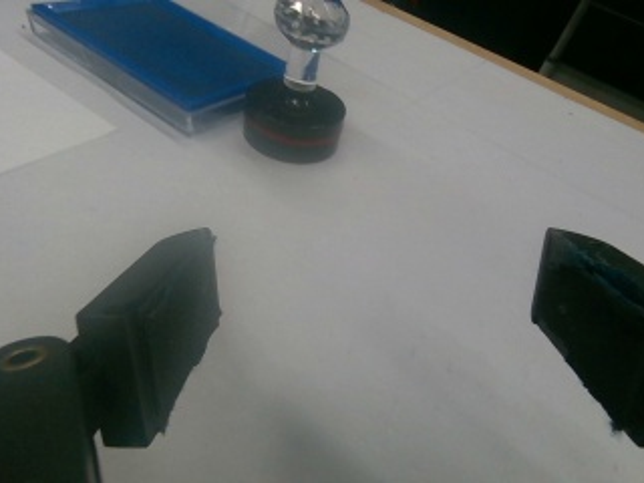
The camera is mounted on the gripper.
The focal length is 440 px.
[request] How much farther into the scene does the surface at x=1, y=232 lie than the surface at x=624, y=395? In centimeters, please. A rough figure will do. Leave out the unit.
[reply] 9
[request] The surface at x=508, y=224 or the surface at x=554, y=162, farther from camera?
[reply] surface at x=554, y=162
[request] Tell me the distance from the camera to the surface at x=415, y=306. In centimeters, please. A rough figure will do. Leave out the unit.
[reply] 18
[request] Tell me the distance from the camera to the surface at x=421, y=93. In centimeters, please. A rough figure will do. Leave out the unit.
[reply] 32
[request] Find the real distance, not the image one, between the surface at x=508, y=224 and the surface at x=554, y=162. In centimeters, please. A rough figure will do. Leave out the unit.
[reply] 10
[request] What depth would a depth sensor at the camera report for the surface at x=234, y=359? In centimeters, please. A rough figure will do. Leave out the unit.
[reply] 14
